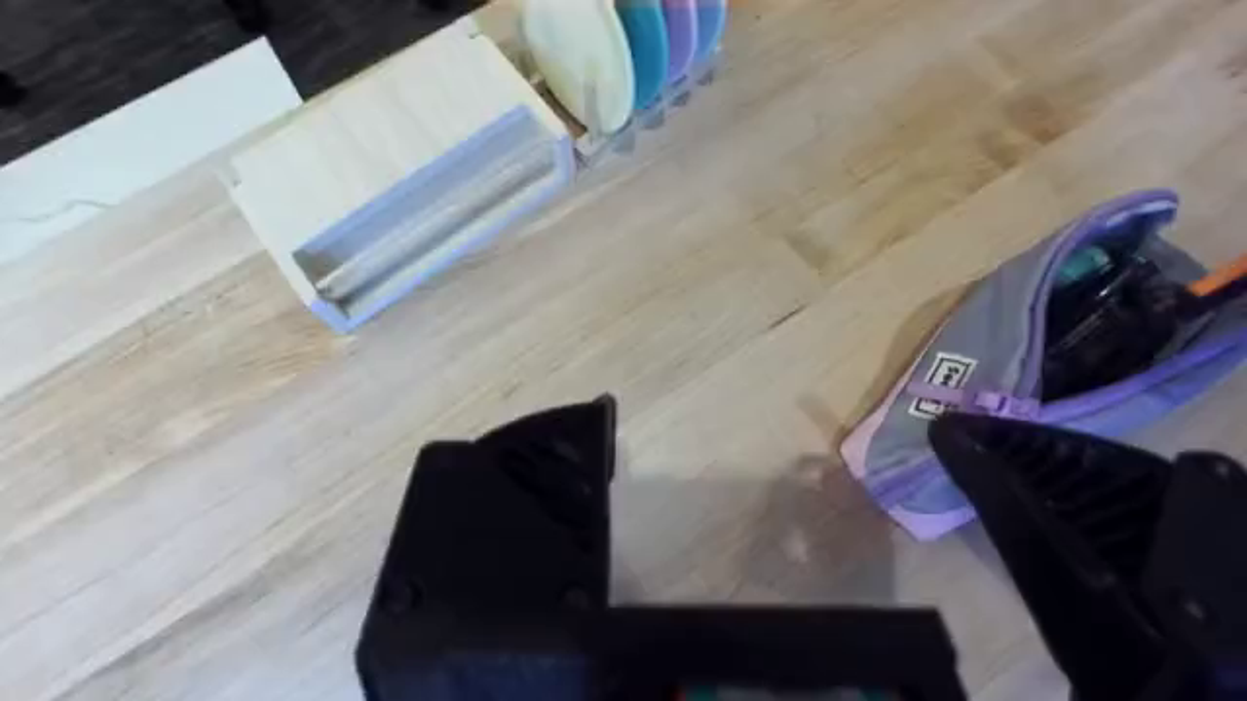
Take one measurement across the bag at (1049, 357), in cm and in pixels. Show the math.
Actual size ≈ 22.4 cm
Opposite edges: (853, 476), (1201, 267)
Size in pixels = sqrt((1201 - 853)^2 + (476 - 267)^2) = 406 px
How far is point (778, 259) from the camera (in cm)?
45.4
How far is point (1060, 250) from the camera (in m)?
0.356
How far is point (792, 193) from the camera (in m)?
0.467
